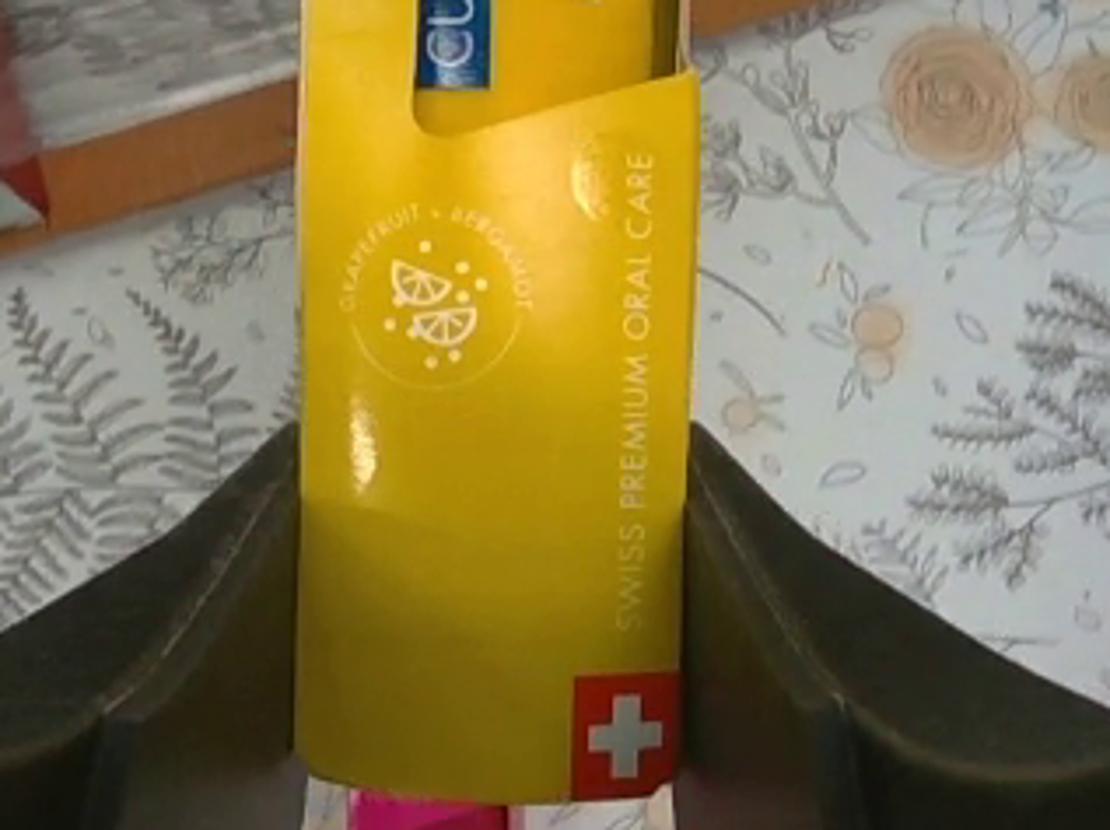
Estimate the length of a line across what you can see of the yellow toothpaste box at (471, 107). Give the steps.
Physical size ≈ 3.4 cm
Edge pixels: (302, 103), (694, 113)
Size in pixels = sqrt((694 - 302)^2 + (113 - 103)^2) = 392 px
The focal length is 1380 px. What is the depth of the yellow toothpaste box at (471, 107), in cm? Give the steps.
Distance = focal length * physical size / size in pixels = 1380 * 3.4 / 392 = 12.0 cm
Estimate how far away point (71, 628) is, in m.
0.089
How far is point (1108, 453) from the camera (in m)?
0.346
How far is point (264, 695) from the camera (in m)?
0.102
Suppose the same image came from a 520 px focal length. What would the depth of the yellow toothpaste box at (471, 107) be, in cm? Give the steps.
Distance = focal length * physical size / size in pixels = 520 * 3.4 / 392 = 4.5 cm
